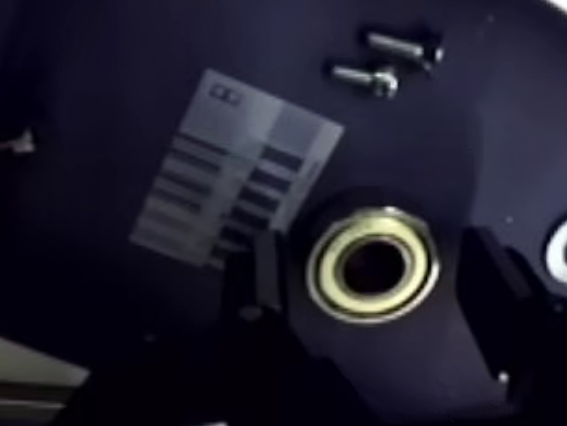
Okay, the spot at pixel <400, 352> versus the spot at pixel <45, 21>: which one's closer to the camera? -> The spot at pixel <45, 21>.
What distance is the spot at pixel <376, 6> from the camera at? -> Around 15.6 cm.
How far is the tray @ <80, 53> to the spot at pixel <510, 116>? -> Around 10.5 cm.
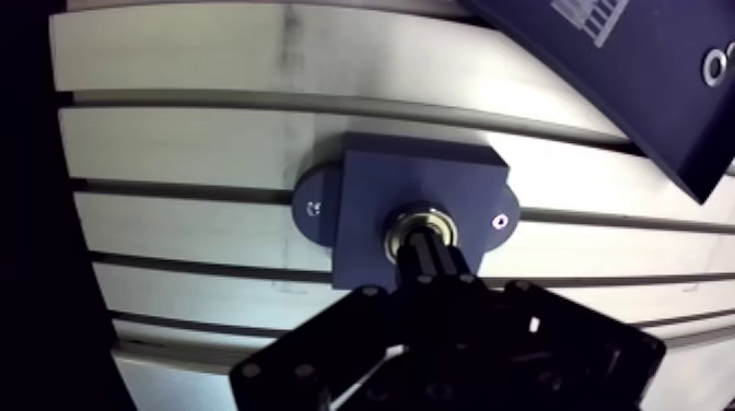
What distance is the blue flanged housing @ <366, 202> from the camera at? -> Around 18.6 cm.
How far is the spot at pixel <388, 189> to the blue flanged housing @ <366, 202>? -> Around 1.1 cm.
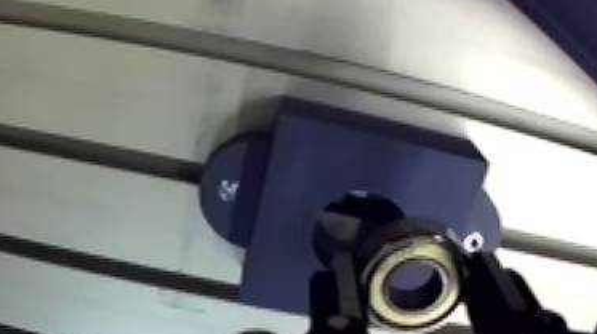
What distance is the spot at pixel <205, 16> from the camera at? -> Around 21.1 cm.
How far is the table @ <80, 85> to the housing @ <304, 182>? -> Around 9.2 cm.
